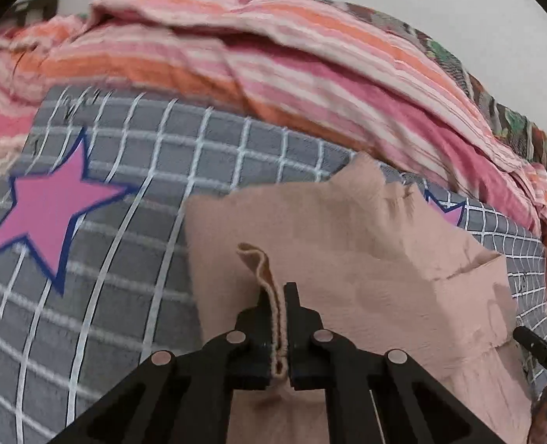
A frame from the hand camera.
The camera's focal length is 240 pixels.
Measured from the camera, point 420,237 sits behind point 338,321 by 8.4cm.
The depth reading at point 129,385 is 4.9cm.
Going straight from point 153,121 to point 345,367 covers 25.1cm.
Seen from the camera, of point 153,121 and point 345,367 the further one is point 153,121.
